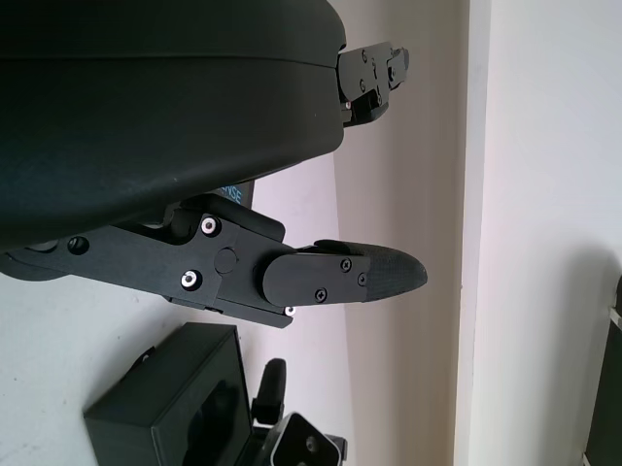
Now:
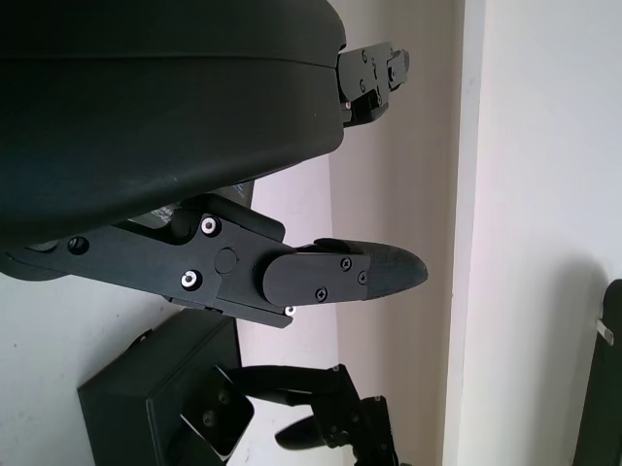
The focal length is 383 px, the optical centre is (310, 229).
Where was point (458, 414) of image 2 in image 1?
[469, 404]
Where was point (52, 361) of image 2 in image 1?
[54, 390]
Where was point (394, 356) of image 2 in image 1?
[403, 349]
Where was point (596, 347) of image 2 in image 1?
[609, 335]
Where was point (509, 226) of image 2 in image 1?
[518, 216]
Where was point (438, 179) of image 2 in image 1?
[444, 170]
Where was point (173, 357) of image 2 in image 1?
[176, 378]
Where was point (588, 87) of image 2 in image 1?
[599, 70]
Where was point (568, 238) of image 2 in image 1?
[579, 226]
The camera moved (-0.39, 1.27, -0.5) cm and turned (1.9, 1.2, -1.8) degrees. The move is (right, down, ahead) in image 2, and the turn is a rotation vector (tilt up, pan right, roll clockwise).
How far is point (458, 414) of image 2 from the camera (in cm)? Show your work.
In image 1: (469, 404)
Lens distortion: small
Without the rotation = (469, 404) rotated by (-1.9, -1.2, 1.8) degrees = (456, 423)
Disparity in y = 423 - 414 = 9 px, too small to triangulate
Depth ~ 60.3 cm
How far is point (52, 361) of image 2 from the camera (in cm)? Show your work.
In image 1: (54, 390)
Lens distortion: small
Without the rotation = (54, 390) rotated by (-1.9, -1.2, 1.8) degrees = (33, 399)
Disparity in y = 399 - 361 = 38 px
Pixels from centre = 399 - 229 = 170 px
Depth = (focal length * move down - pixels from centre * move ahead) / disparity = (383 * 1.27 - 170 * (-0.5)) / 38 = (486.41 - (-85)) / 38 = 571.41 / 38 = 15.0 cm
